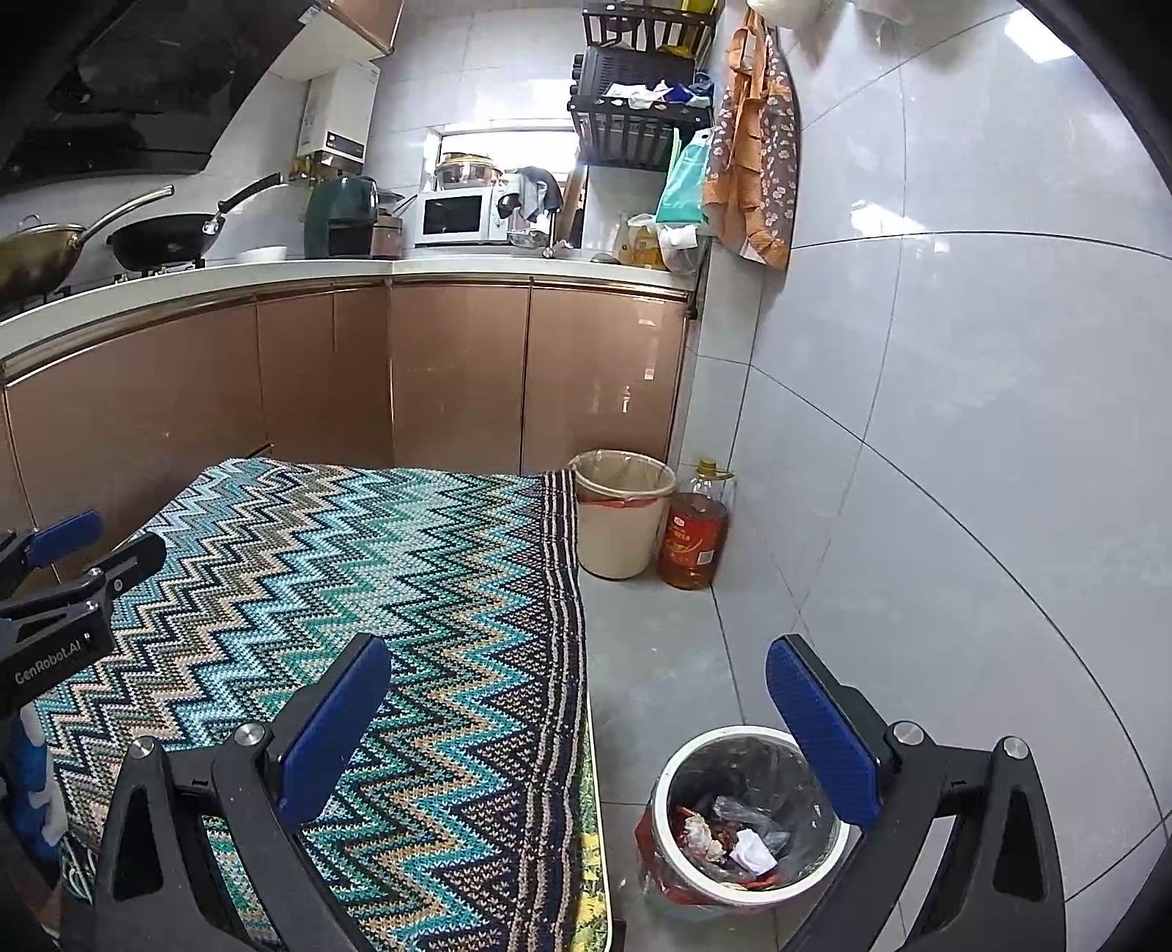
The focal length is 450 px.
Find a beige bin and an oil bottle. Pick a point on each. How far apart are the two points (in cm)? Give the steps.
Beige bin: at (608, 517), depth ~ 110.6 cm
Oil bottle: at (697, 517), depth ~ 110.5 cm
Difference across the image ~ 22.5 cm
Depth difference = 110.6 - 110.5 = 0.1 cm
Straight-line distance = sqrt(difference across the image**2 + depth difference**2) = sqrt(22.5**2 + 0.1**2) = 22.5 cm
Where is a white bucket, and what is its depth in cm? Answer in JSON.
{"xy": [705, 887], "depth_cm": 31.7}
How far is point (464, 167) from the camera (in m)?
1.450
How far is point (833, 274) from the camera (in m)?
0.595
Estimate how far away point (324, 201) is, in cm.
101.2
